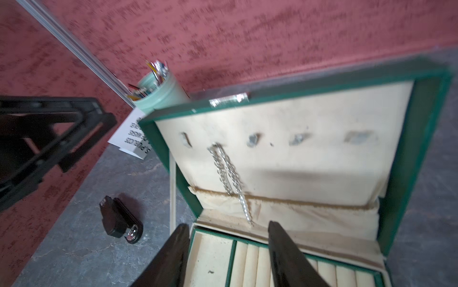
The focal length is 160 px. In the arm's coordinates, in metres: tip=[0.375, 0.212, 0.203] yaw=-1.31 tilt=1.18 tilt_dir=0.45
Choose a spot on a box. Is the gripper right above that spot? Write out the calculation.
Box: at (325, 142)
Where the gripper would land: (280, 261)
Gap right in the image ≈ 0.073 m
Gap up in the image ≈ 0.061 m
Image right, in the arm's axes = (cos(yaw), sin(yaw)) = (cos(-1.31), sin(-1.31)) = (0.258, -0.966)
Image up, in the arm's axes = (-sin(yaw), cos(yaw)) = (0.966, 0.258)
Move = gap right × image right + gap up × image up = 0.073 × (0.258, -0.966) + 0.061 × (0.966, 0.258) = (0.078, -0.055) m
Target = tip + move = (0.375, 0.212) + (0.078, -0.055) = (0.453, 0.157) m
Length of the move = √(0.078² + (-0.055)²) = 0.095 m
Lined up (within 0.02 m)? 0.095 ≥ 0.02, so no
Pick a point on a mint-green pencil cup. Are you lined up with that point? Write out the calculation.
Mint-green pencil cup: at (169, 95)
Where the gripper would land: (280, 261)
Gap right in the image ≈ -0.161 m
Gap up in the image ≈ 0.270 m
Image right, in the arm's axes = (cos(yaw), sin(yaw)) = (cos(-1.31), sin(-1.31)) = (0.258, -0.966)
Image up, in the arm's axes = (-sin(yaw), cos(yaw)) = (0.966, 0.258)
Move = gap right × image right + gap up × image up = -0.161 × (0.258, -0.966) + 0.270 × (0.966, 0.258) = (0.219, 0.225) m
Target = tip + move = (0.375, 0.212) + (0.219, 0.225) = (0.594, 0.437) m
Length of the move = √(0.219² + 0.225²) = 0.314 m
Lined up (within 0.02 m)? 0.314 ≥ 0.02, so no
